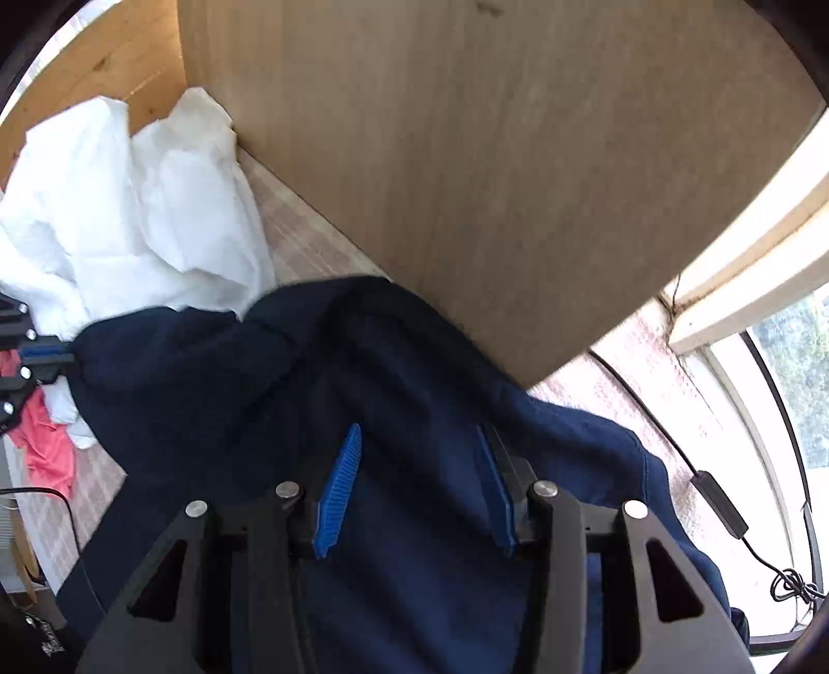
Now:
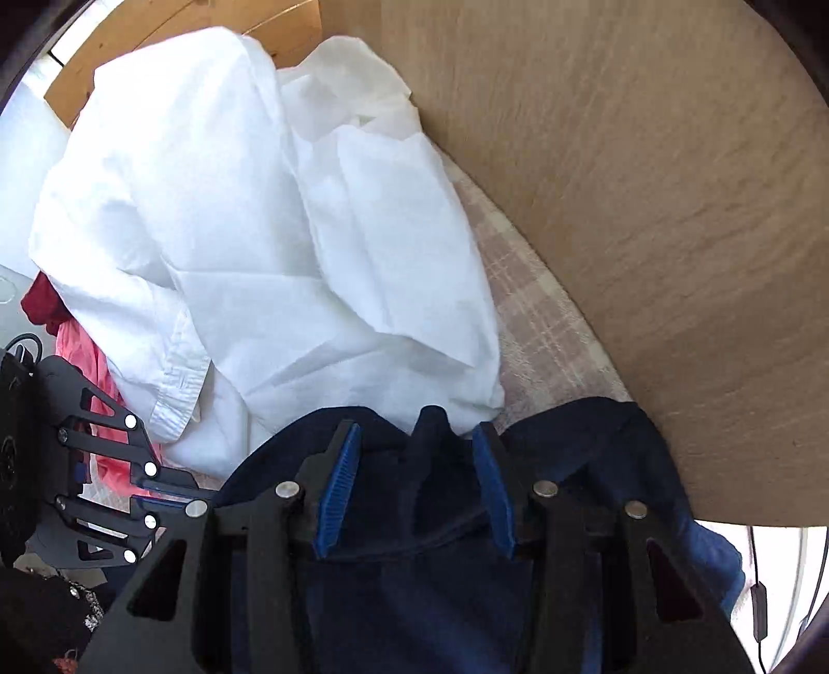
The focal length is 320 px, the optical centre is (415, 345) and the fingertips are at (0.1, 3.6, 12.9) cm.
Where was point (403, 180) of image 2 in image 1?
[193, 175]
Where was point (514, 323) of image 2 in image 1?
[291, 259]
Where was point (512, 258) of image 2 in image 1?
[291, 215]
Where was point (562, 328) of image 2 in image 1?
[332, 253]
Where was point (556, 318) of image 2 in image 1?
[326, 247]
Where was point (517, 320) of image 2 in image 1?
[293, 257]
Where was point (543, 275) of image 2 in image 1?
[316, 219]
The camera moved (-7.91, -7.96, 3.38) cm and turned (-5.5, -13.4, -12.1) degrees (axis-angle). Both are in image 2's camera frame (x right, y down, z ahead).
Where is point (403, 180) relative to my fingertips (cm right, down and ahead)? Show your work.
Same point in image 1: (193, 175)
Lens distortion: too large to triangulate
Depth by eye ~ 13.1 cm
Right of the camera ~ -0.5 cm
Down from the camera ~ -7.4 cm
Offset = (right, down, depth) - fingertips = (-0.5, -7.4, 13.1) - (0.1, 3.6, 12.9) = (-0.6, -11.0, 0.2) cm
If I closed now, would that point be between the fingertips? no
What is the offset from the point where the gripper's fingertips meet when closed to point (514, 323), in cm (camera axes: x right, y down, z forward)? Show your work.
Same point in image 1: (291, 259)
Lens distortion: too large to triangulate
Depth by eye ~ 18.1 cm
Right of the camera ~ 5.8 cm
Down from the camera ~ -1.3 cm
Offset = (right, down, depth) - fingertips = (5.8, -1.3, 18.1) - (0.1, 3.6, 12.9) = (5.7, -4.9, 5.2) cm
If I closed now, would that point be between the fingertips? no
